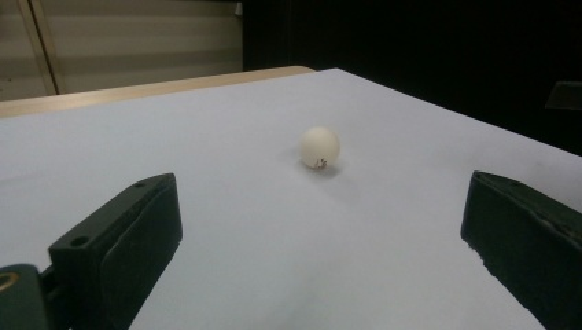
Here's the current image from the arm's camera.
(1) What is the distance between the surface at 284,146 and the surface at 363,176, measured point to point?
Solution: ~3.5 inches
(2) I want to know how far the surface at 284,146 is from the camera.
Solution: ~12.8 inches
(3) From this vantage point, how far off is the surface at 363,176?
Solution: ~11.6 inches
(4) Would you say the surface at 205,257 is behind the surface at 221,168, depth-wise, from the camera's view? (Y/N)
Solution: N
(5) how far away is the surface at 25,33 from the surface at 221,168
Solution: ~54.3 inches
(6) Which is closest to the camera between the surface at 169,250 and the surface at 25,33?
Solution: the surface at 169,250
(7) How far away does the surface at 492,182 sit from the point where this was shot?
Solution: ~2.9 inches
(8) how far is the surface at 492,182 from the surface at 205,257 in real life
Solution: ~6.5 inches
